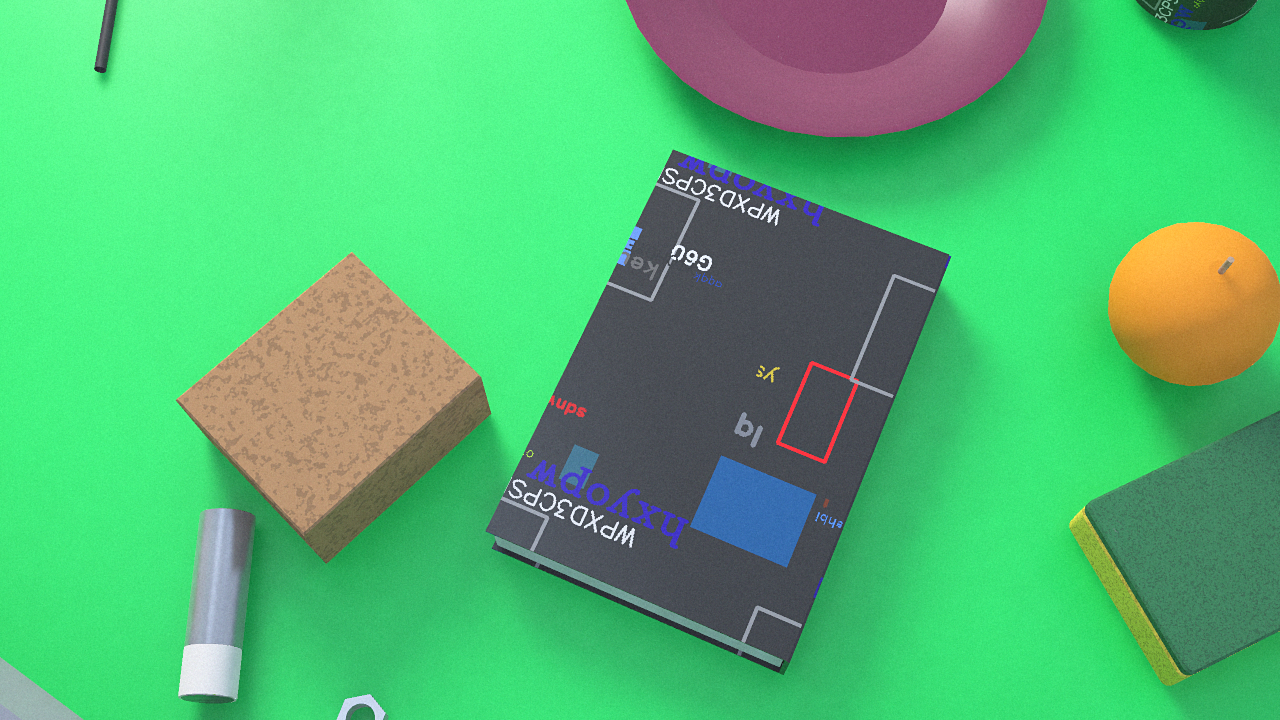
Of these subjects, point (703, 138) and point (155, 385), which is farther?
point (703, 138)

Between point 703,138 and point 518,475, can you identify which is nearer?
point 518,475

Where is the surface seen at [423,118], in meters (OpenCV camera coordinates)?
(-0.095, -0.106, 0.646)

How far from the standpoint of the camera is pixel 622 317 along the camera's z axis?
1.909ft

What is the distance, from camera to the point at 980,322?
0.61 m

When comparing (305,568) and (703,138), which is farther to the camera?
(703,138)

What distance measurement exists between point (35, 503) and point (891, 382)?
339 mm

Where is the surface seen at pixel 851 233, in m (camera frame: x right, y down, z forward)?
(0.085, -0.051, 0.596)

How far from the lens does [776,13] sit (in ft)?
2.17

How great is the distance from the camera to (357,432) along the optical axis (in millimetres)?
547

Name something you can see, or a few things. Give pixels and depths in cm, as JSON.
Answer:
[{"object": "box", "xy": [338, 405], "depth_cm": 55.1}, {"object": "book", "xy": [721, 409], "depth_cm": 56.7}]

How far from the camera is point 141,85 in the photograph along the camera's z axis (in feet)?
2.14

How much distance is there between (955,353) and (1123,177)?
114 millimetres

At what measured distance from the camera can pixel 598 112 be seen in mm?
647

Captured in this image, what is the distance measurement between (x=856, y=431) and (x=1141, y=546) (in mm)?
112

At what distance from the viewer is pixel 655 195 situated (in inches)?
23.71

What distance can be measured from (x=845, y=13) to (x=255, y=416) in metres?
0.32

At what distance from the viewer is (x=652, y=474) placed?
0.56 meters
